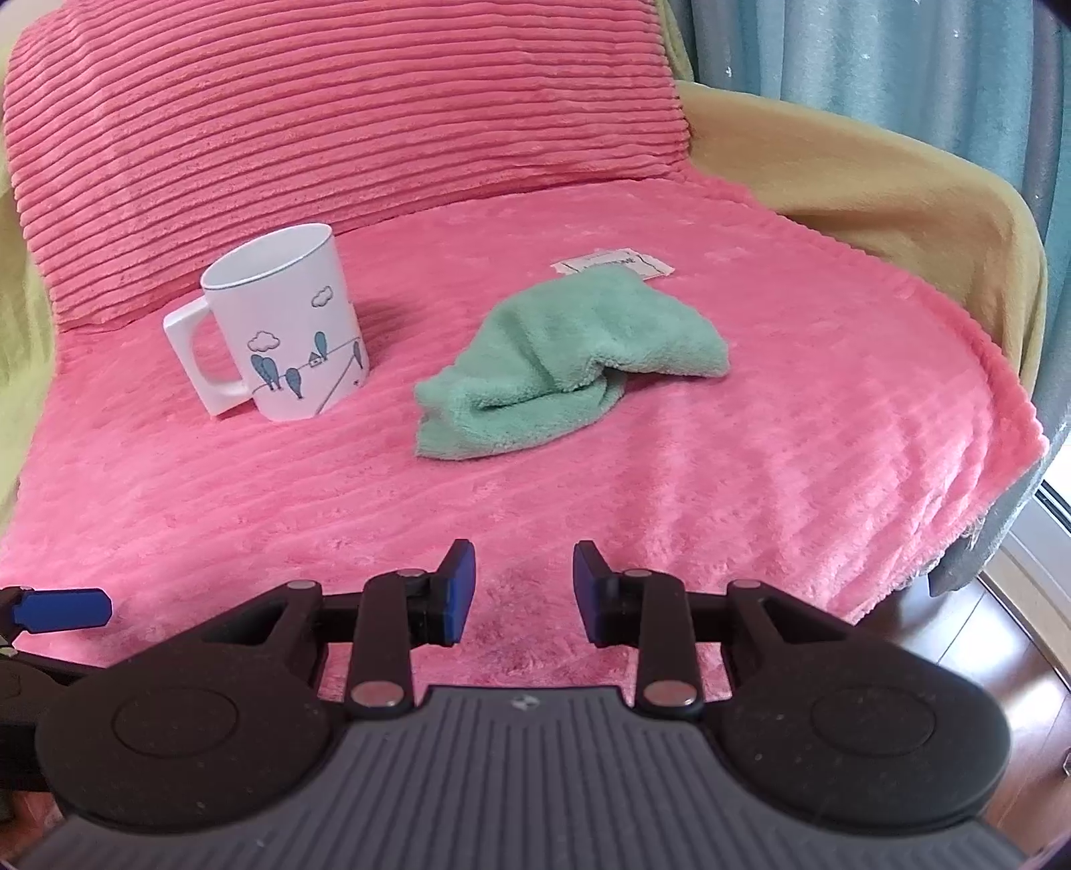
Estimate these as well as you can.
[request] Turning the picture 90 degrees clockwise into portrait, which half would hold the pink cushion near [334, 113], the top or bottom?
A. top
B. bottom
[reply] A
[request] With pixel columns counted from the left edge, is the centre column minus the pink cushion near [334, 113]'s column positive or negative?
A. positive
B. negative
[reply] A
